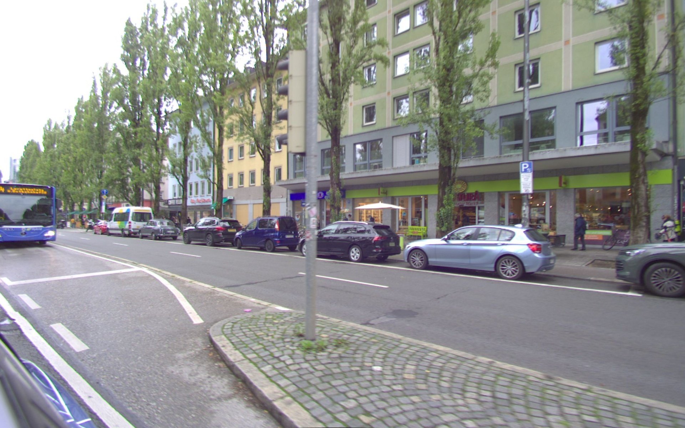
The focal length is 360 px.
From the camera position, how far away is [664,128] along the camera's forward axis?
15314 mm

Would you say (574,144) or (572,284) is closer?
(572,284)

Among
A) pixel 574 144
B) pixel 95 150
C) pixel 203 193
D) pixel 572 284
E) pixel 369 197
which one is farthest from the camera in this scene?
pixel 95 150

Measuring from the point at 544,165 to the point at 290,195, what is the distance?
67.9 ft

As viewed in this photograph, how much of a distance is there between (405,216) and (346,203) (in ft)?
17.6

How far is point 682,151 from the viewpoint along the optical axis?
15043 millimetres

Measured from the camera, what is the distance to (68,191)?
6381 cm

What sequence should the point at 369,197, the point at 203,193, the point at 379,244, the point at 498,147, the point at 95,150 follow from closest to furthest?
the point at 379,244 → the point at 498,147 → the point at 369,197 → the point at 203,193 → the point at 95,150

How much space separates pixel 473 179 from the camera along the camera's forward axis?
21.0 metres

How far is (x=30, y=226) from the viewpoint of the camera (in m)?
16.8

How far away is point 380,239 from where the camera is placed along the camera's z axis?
40.5ft

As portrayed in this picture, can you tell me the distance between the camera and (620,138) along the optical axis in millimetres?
16941

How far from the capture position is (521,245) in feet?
30.2

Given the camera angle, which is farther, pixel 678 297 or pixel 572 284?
pixel 572 284

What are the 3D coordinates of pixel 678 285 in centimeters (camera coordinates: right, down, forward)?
(682, 141, 712)

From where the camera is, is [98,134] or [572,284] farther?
[98,134]

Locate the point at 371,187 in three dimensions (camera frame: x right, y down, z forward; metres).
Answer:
(2.53, -1.85, 26.26)

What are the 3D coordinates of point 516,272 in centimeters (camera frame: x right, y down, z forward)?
(467, 151, 927)

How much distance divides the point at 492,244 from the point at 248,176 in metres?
31.7

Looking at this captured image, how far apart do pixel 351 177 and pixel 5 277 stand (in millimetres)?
19079

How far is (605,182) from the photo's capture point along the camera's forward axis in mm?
16673

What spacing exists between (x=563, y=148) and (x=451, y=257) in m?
11.9

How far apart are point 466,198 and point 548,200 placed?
14.0 ft
